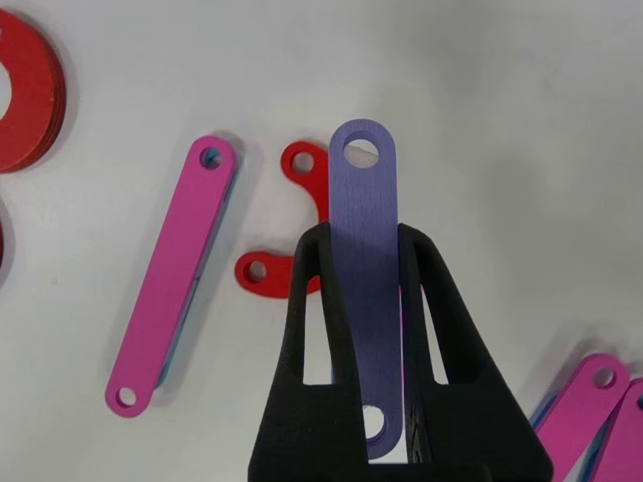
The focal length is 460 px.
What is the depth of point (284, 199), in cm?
20.4
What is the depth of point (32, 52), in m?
0.199
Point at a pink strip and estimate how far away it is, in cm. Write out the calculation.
Position in the image: (196, 203)
Endpoints: (122, 415), (220, 139)
Span in the image = √((220 − 122)² + (415 − 139)²) = 293 px
True span ≈ 13.1 cm
Depth = focal length × true span / span in the image = 460 × 13.1 / 293 = 20.6 cm
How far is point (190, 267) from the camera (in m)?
0.198
